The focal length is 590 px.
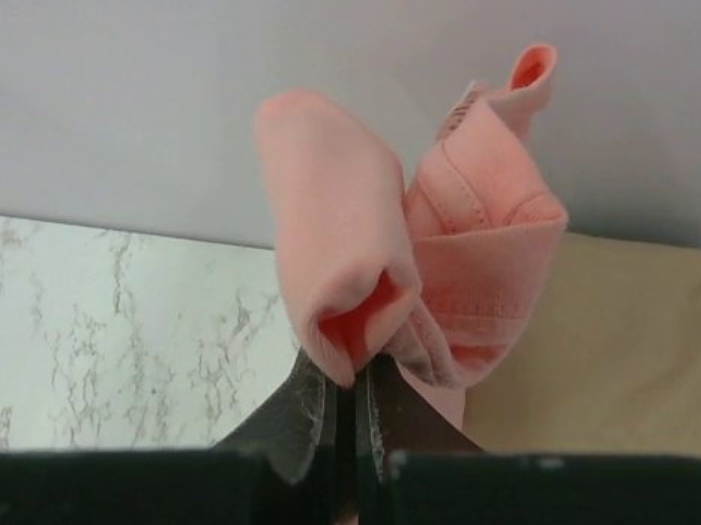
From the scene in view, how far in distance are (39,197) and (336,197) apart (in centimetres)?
66.2

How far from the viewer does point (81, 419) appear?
592 mm

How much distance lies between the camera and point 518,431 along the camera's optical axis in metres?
0.365

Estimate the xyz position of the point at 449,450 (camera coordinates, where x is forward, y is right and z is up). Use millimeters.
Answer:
(77, 13, -25)

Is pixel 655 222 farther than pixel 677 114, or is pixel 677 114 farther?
pixel 655 222

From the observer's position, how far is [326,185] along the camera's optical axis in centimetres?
12.5

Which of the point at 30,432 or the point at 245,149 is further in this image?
the point at 30,432

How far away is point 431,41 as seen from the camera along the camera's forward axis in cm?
34.7

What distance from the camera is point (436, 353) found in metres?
0.133

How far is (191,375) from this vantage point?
1.950 feet

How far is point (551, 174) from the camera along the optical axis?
428 mm

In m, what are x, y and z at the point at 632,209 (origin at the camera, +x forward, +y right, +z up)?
(0.442, 0.215, 0.041)

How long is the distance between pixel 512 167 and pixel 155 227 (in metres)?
0.583

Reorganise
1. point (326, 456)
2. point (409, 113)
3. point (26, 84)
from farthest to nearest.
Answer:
point (26, 84) > point (409, 113) > point (326, 456)

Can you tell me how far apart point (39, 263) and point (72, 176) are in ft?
0.481

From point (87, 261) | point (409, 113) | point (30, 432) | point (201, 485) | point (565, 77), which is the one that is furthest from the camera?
point (87, 261)

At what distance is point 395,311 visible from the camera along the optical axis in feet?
0.362

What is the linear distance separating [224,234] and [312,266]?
0.560 meters

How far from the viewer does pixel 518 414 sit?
0.370 metres

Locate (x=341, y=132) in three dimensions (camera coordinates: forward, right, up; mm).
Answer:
(142, -2, 31)

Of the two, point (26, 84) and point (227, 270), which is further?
point (227, 270)

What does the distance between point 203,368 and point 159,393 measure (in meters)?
0.050
